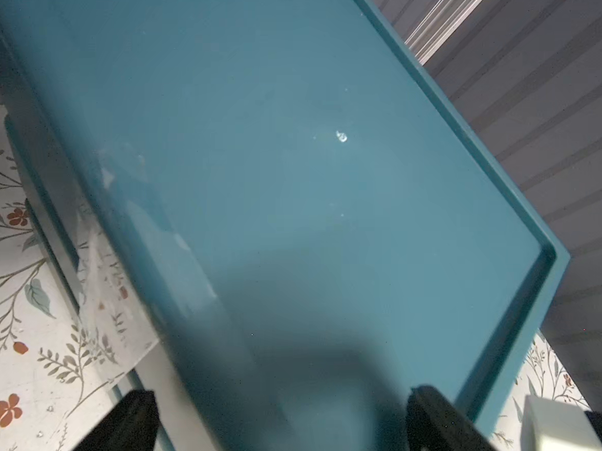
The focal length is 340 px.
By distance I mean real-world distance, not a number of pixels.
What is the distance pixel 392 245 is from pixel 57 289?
0.839 feet

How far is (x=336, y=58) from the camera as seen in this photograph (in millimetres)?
163

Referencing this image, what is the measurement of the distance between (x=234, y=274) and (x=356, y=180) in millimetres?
63

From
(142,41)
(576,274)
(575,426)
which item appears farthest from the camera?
(576,274)

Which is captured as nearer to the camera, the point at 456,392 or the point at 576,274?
the point at 456,392

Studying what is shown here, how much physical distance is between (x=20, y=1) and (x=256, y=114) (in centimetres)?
7.4

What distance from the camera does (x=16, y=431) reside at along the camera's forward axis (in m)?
0.21

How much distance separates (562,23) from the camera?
484mm

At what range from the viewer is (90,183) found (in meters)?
0.08

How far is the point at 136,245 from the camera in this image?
0.260 feet

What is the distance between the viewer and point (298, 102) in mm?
136

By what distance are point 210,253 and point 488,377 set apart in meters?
0.10

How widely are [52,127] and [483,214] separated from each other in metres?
0.17

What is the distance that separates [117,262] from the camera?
8.2 cm

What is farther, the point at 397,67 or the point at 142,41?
the point at 397,67

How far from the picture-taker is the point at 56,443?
0.22m

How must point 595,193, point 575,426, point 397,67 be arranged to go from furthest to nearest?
point 595,193 → point 397,67 → point 575,426

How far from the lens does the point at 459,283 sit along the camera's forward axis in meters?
0.14

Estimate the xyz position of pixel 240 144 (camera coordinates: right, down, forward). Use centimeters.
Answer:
(-2.0, -2.6, 11.3)

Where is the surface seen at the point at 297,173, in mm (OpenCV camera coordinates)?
(-2, -17, 120)

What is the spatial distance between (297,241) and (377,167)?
0.06 metres

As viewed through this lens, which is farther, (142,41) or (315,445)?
(142,41)

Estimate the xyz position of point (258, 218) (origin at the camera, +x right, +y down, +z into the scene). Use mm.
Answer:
(-13, -2, 105)
